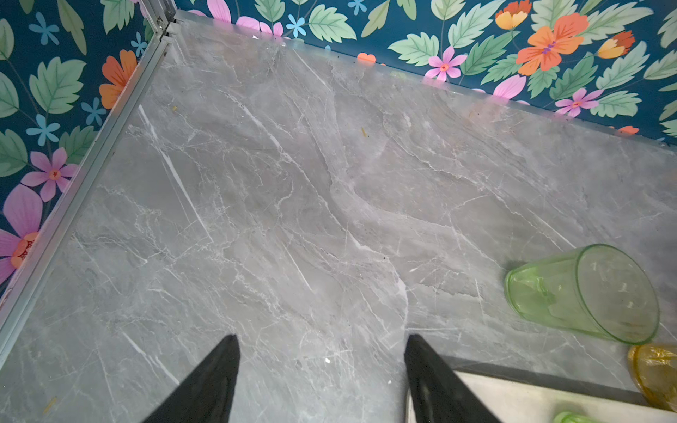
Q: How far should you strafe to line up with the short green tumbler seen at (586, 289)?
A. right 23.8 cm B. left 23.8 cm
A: A
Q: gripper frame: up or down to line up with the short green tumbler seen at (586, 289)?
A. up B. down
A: B
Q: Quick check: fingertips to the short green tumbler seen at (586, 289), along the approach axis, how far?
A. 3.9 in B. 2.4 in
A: A
